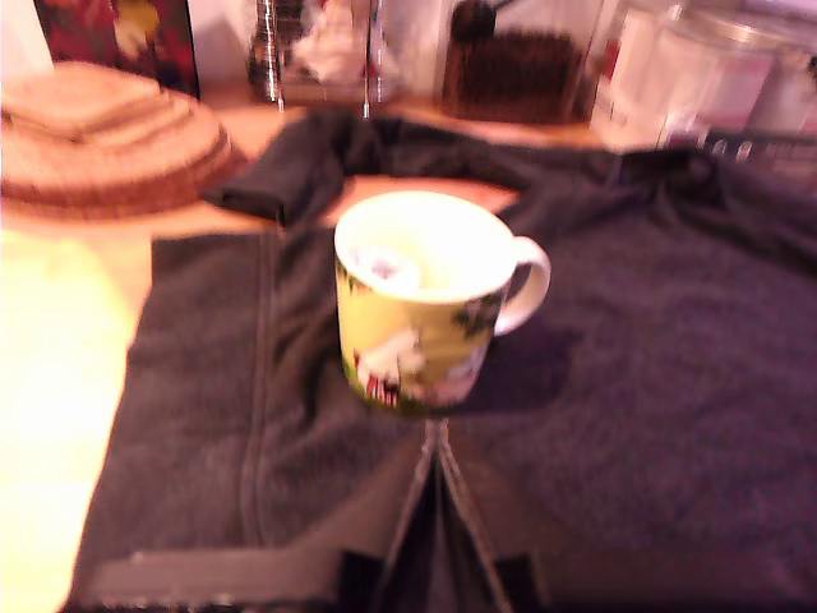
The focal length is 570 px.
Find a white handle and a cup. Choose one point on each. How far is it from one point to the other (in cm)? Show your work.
White handle: pixel (520, 307), depth ≈ 30.9 cm
Cup: pixel (427, 262), depth ≈ 29.4 cm
Offset in the image plane ≈ 5.5 cm
Depth offset = 30.9 - 29.4 = 1.5 cm
Straight-line distance = sqrt(offset in the image plane^2 + depth offset^2) = sqrt(5.5^2 + 1.5^2) = 5.7 cm
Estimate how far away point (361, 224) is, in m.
0.27
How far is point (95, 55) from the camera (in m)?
0.49
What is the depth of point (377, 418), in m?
0.27
